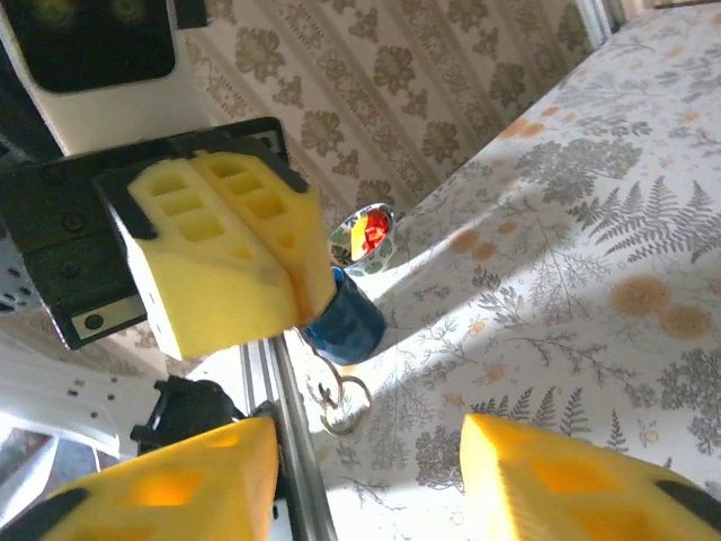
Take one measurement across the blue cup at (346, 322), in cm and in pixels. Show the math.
Physical span: about 8.6 cm
Edge pixels: (328, 359), (362, 292)
Span in pixels = sqrt((362 - 328)^2 + (359 - 292)^2) = 75 px
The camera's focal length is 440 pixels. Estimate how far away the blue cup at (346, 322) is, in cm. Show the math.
Distance from the camera = focal length * physical span / span in pixels = 440 * 8.6 / 75 = 50.5 cm
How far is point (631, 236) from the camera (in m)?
0.39
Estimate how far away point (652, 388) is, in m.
0.30
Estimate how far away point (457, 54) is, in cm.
66.6
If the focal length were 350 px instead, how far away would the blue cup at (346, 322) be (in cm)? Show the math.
Distance from the camera = focal length * physical span / span in pixels = 350 * 8.6 / 75 = 40.1 cm
